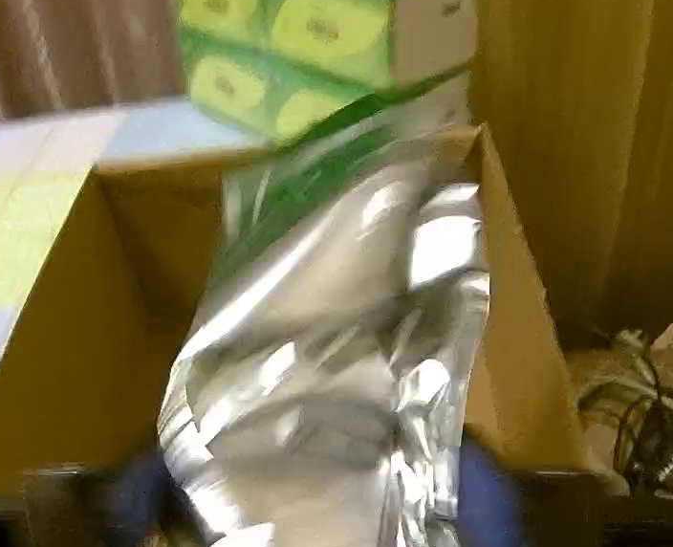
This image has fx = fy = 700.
Less than 200 centimetres between the lens and point (97, 4)?
a. No
b. Yes
Answer:
b.
Less than 7 centimetres between the lens and point (369, 146)?
a. No
b. Yes
Answer:
a.
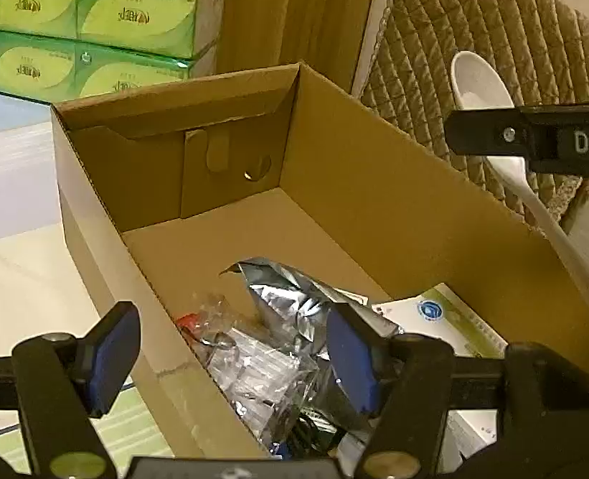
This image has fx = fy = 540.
Less than 20 centimetres between the lens and point (201, 467)?
a. No
b. Yes
Answer:
b.
Less than 20 centimetres between the lens and point (36, 360)?
a. Yes
b. No
Answer:
a.
